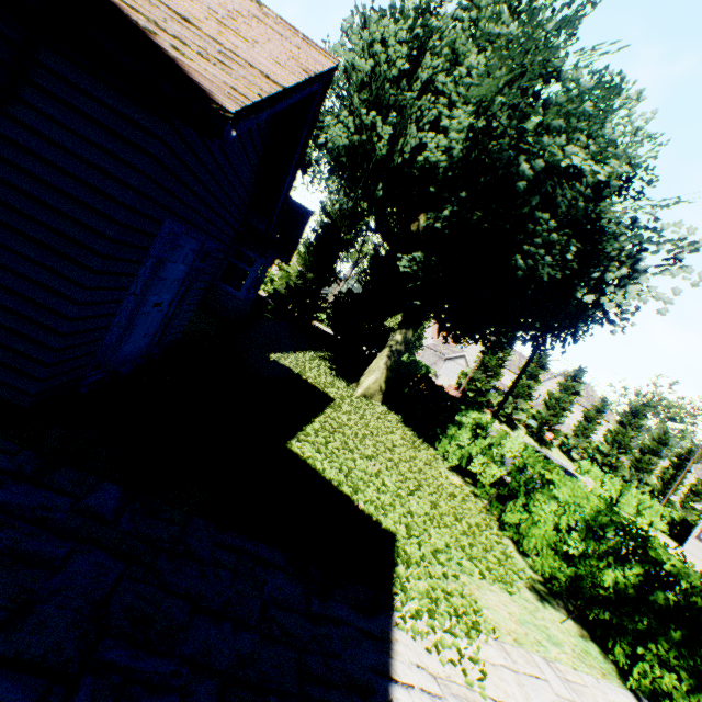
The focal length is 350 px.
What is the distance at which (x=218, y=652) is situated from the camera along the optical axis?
2320mm

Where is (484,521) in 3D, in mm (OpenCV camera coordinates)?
(2808, 3593, 7395)

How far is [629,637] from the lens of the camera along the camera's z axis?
15.3 feet

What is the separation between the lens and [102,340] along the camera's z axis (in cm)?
407

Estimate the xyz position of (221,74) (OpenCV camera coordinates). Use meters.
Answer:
(-1.09, -2.31, 2.93)

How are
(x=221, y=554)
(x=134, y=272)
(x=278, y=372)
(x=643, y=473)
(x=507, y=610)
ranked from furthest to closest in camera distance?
(x=643, y=473) > (x=278, y=372) > (x=507, y=610) > (x=134, y=272) > (x=221, y=554)

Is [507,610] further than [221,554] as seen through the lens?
Yes

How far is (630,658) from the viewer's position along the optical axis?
4719 millimetres

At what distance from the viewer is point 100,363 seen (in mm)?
4656

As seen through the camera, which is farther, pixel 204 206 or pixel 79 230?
pixel 204 206

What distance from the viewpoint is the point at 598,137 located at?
21.7 ft

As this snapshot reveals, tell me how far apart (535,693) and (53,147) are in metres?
6.86

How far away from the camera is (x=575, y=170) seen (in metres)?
7.85

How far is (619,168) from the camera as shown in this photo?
6.70 metres

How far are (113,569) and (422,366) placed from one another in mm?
55019

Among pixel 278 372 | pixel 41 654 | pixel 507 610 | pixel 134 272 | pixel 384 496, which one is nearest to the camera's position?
pixel 41 654

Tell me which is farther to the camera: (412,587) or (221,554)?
(412,587)

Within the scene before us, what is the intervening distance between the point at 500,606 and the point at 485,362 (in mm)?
40208

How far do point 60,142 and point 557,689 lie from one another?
23.8ft

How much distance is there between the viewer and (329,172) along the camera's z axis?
10.7 m

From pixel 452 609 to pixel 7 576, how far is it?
4160 millimetres

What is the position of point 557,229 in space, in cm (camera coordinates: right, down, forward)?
(466, -273, 791)

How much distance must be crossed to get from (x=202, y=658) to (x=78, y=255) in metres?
3.35
